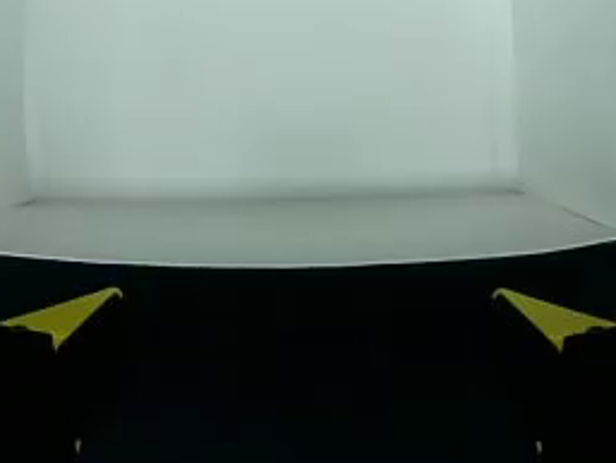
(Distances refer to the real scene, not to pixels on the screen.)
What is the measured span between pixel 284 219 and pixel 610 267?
10.85 inches

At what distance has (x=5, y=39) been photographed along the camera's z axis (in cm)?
29.7

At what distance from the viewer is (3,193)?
1.027 ft

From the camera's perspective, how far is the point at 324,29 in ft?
1.06

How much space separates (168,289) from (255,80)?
6.52 inches

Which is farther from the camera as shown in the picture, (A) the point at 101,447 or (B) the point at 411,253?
(A) the point at 101,447

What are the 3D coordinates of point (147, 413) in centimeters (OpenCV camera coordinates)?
(-13.2, 16.0, 39.6)

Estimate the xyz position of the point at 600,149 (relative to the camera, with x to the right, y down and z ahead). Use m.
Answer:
(0.154, -0.035, 0.234)

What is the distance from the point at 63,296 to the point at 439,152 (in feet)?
1.01

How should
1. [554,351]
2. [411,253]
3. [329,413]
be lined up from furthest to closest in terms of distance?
[329,413], [411,253], [554,351]

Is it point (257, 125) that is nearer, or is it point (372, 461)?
point (257, 125)

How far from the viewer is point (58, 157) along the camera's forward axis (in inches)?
13.54

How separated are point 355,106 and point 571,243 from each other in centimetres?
17.8

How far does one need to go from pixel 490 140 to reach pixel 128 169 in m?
0.26

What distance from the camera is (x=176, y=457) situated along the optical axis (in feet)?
1.33

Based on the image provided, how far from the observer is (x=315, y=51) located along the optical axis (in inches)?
12.85

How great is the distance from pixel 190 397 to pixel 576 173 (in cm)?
32.3

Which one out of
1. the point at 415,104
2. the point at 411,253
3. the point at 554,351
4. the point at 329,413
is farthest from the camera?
the point at 329,413

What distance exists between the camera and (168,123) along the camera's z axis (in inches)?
13.31

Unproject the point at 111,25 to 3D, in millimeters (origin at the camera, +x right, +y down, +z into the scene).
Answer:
(-143, -141, 321)

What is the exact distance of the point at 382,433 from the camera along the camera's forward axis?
398mm

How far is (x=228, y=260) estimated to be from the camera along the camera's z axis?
218 millimetres

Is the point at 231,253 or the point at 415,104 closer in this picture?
the point at 231,253
